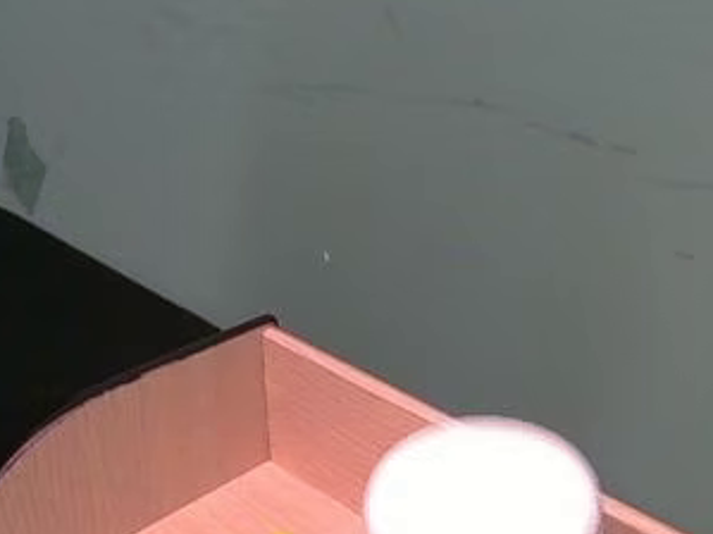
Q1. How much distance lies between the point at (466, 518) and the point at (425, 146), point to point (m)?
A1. 0.330 meters

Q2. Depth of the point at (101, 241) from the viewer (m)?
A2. 0.700 meters

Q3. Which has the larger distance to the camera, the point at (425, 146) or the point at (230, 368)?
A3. the point at (425, 146)

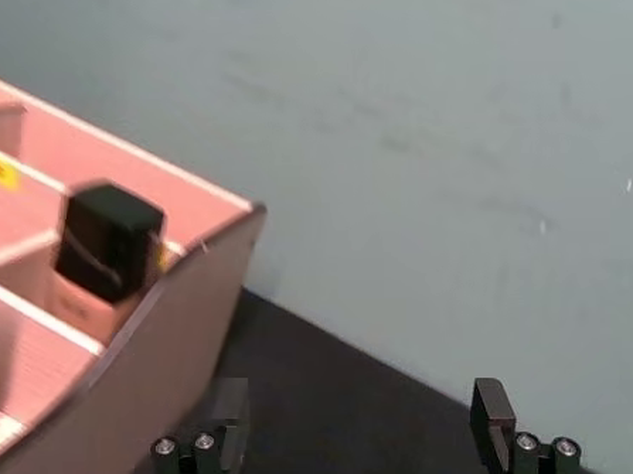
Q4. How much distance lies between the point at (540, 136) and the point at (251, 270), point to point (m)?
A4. 0.261 meters

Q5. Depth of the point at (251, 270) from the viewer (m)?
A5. 0.493 meters

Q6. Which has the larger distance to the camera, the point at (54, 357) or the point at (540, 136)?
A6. the point at (540, 136)

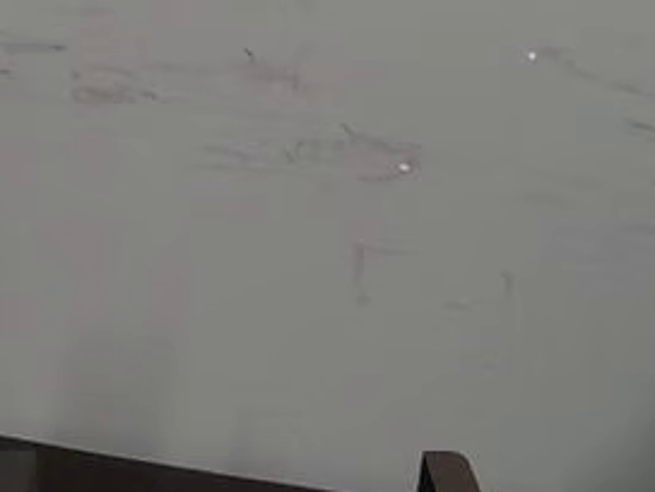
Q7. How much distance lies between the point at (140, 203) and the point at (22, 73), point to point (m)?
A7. 0.070 meters

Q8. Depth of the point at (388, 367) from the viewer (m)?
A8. 0.423 meters

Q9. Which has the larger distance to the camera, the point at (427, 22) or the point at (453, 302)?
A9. the point at (453, 302)

